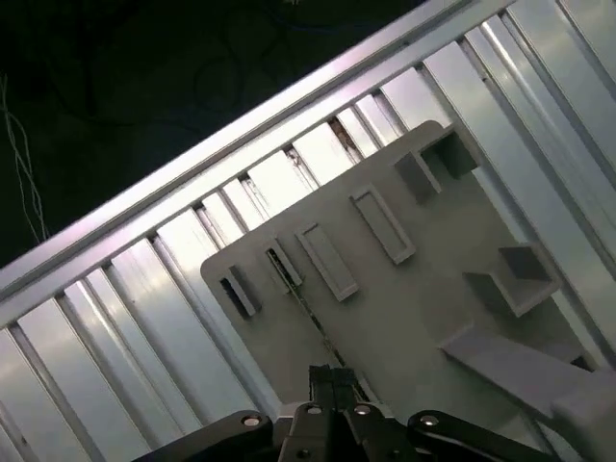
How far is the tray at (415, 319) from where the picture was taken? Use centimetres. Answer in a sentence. Looking through the camera, the tray at (415, 319) is about 27.5 centimetres away.
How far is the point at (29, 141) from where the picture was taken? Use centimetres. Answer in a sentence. Looking through the camera, the point at (29, 141) is about 109.4 centimetres away.
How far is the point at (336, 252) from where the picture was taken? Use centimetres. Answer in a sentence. Looking through the camera, the point at (336, 252) is about 26.6 centimetres away.
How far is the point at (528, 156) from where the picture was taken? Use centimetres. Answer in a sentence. Looking through the camera, the point at (528, 156) is about 29.0 centimetres away.
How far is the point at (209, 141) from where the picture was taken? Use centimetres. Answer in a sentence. Looking through the camera, the point at (209, 141) is about 28.2 centimetres away.
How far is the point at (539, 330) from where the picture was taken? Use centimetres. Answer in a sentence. Looking through the camera, the point at (539, 330) is about 27.7 centimetres away.
